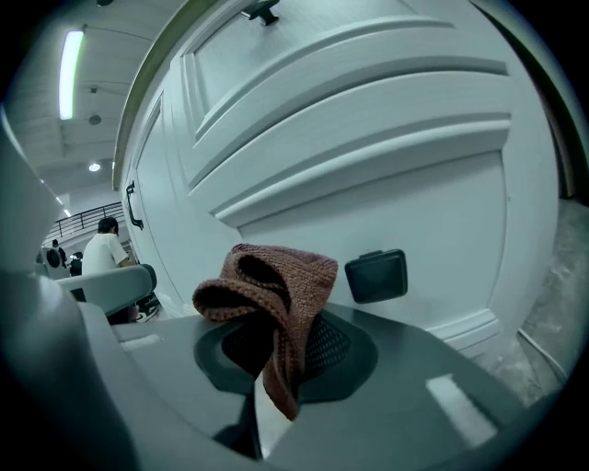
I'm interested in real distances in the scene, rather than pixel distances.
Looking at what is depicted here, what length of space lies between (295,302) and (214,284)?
4.4 centimetres

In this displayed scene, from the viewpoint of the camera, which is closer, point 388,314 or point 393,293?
point 393,293

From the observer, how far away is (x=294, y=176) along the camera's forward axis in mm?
75

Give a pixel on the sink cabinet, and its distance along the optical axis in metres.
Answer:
(368, 139), 0.056 metres

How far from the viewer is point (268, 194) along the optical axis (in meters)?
0.085

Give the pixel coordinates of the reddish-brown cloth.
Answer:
(277,286)

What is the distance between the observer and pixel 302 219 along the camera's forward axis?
0.088 meters

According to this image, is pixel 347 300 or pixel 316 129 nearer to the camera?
pixel 316 129

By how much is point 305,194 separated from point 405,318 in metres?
0.119

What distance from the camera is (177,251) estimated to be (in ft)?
0.590

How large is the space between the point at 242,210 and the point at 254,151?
0.135 feet

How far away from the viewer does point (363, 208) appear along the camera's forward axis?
0.072m

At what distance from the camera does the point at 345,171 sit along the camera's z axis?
6.6cm

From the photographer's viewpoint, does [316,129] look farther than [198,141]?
No

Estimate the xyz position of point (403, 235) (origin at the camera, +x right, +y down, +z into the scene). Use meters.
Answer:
(0.063, 0.003, 0.067)

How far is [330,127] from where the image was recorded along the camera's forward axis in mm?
60

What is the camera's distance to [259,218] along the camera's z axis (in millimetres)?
99

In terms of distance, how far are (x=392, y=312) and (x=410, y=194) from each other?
0.084m

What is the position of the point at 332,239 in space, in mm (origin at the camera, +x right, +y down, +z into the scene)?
(24, 6, 84)
